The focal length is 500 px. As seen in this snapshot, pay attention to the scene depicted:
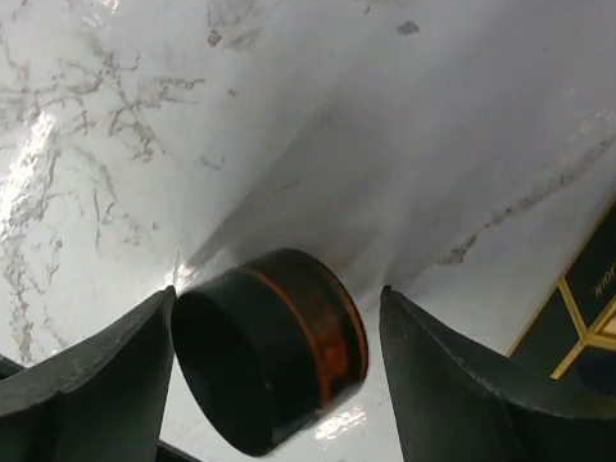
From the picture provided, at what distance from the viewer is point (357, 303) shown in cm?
15.6

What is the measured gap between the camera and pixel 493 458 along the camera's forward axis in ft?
0.237

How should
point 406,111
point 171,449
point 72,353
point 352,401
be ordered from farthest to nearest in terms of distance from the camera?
point 171,449
point 352,401
point 406,111
point 72,353

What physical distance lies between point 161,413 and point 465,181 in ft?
0.324

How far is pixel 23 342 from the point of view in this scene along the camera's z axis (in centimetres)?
18.8

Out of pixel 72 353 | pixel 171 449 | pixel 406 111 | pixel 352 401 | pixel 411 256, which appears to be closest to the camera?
pixel 72 353

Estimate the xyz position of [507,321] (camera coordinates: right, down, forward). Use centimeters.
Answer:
(6.0, 2.7, 15.4)

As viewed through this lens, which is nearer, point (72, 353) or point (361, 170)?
point (72, 353)

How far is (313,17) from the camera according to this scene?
0.352 feet

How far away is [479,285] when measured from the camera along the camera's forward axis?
14.7cm

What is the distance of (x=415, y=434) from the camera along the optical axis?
114 mm

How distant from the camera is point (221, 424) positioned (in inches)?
5.35

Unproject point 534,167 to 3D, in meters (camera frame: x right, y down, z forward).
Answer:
(0.054, -0.015, 0.123)

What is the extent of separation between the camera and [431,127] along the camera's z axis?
0.119 metres

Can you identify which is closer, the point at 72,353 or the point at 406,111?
the point at 72,353

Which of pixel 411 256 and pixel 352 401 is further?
pixel 352 401

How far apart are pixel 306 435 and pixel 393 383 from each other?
0.084 m

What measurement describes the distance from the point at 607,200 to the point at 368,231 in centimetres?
5.9

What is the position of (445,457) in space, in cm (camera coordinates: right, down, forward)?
(2.5, 4.2, 9.3)

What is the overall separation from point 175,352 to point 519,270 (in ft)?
0.325

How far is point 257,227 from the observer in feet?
0.468

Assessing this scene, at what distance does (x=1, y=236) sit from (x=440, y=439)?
142 millimetres
